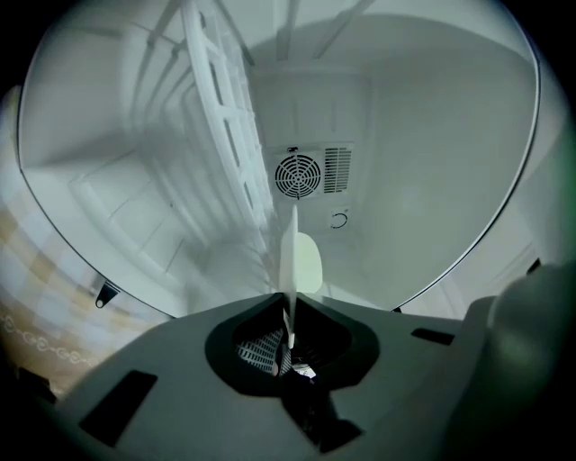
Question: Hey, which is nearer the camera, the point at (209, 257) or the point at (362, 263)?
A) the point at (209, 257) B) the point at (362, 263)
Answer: B)

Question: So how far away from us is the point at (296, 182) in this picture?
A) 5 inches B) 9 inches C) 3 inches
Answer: B)

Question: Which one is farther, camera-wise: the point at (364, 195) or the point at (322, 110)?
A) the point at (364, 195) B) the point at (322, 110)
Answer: A)

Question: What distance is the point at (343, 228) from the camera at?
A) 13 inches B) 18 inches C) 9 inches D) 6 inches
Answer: A)

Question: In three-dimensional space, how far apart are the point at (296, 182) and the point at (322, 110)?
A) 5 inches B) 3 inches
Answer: A)

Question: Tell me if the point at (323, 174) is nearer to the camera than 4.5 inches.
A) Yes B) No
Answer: B)

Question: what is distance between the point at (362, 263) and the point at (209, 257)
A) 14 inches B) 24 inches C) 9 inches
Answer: A)

